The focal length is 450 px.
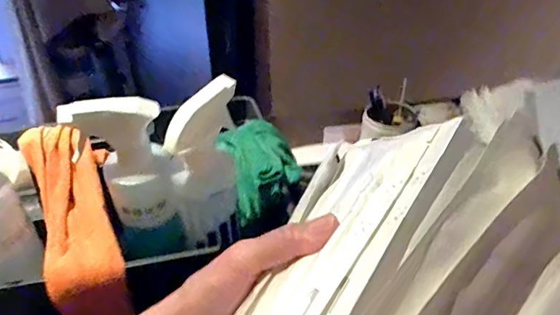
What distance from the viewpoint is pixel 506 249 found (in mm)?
254

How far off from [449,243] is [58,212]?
356mm

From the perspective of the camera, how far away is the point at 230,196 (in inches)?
16.30

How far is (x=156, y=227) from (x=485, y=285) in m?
0.29

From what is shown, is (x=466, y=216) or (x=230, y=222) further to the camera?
(x=230, y=222)

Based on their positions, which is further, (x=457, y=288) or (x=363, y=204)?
(x=363, y=204)

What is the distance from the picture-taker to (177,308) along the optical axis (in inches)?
11.64

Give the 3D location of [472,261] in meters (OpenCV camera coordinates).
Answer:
(0.101, 0.055, 0.240)

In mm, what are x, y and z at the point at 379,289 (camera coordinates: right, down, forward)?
(50, 66, 226)

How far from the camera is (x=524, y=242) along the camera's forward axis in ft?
0.86

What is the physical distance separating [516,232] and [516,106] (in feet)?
1.89

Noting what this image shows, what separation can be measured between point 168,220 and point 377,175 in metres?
0.23

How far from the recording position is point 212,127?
1.271ft

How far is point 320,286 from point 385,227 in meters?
0.05

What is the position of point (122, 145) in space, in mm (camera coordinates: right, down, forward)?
(-142, -11, 394)

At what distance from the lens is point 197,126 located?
36.9cm

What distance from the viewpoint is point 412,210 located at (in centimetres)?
25.0

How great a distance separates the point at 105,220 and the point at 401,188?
11.24 inches

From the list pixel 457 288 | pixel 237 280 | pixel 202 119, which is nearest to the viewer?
pixel 457 288

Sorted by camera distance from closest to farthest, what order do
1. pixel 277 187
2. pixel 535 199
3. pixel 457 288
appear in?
pixel 457 288, pixel 535 199, pixel 277 187

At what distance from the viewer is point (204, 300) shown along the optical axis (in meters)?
0.29

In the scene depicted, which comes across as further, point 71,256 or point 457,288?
point 71,256

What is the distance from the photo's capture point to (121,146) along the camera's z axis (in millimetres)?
396
